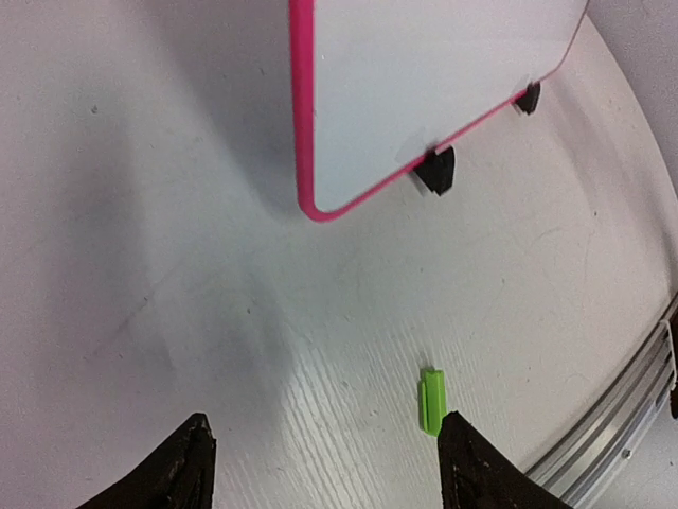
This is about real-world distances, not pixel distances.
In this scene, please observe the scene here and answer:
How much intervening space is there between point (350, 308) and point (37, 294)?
17.4cm

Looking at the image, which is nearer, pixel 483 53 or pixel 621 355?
pixel 483 53

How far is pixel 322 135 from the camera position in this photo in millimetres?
128

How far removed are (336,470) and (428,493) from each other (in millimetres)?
68

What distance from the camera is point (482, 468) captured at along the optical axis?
64 millimetres

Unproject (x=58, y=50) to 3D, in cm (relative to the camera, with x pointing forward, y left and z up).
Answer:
(17.2, 18.5, 13.5)

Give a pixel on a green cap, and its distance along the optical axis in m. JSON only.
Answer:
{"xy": [430, 401], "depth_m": 0.196}

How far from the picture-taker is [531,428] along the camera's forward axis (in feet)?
0.73

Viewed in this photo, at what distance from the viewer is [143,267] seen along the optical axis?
6.63 inches

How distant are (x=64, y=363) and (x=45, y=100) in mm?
159

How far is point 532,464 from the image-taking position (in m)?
0.22

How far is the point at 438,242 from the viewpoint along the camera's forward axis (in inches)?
8.89

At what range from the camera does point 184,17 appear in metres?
0.20

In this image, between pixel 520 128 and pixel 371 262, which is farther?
pixel 520 128

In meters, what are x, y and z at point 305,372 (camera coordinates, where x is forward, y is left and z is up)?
(0.183, 0.013, -0.066)

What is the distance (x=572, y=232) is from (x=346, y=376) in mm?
246

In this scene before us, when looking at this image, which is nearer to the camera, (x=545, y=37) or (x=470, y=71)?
(x=470, y=71)

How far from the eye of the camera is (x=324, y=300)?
19.5 cm
